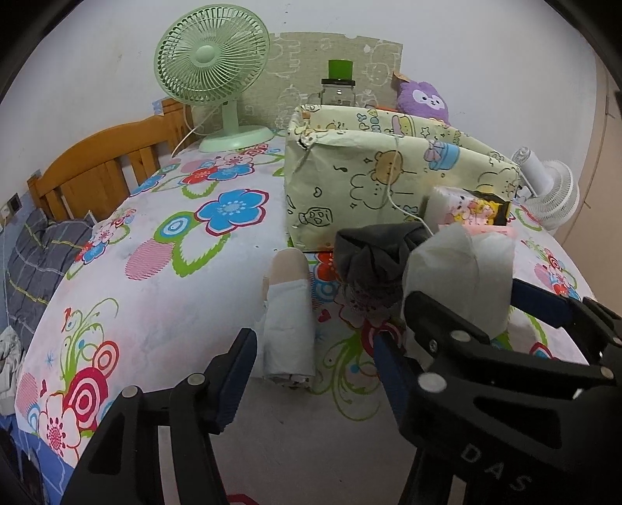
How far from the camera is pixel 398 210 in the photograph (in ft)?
0.525

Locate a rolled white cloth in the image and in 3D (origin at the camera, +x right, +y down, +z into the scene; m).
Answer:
(290, 334), at (-0.012, 0.033, 0.124)

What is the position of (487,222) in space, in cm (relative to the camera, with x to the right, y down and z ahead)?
(12.5, -3.6, 13.6)

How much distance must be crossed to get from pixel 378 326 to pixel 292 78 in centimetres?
61.8

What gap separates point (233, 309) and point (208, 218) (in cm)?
12.9

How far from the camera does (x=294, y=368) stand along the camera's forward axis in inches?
4.30

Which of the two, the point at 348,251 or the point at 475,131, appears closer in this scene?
the point at 348,251

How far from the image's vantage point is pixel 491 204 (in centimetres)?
12.9

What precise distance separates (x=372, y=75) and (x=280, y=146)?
34.5 cm

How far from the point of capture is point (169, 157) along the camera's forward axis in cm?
55.9

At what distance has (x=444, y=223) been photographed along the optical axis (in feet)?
0.434

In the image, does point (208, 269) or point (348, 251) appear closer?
point (348, 251)

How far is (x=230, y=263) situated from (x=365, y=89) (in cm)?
59.2

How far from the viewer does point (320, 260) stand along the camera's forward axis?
18.8cm

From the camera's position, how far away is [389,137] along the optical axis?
0.122 metres

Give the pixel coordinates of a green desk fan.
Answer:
(212, 74)

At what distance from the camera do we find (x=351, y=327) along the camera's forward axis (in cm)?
14.6

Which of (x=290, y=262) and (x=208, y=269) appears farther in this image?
(x=208, y=269)

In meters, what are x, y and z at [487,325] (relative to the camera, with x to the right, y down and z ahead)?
(0.099, 0.031, 0.108)

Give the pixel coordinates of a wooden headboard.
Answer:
(97, 167)
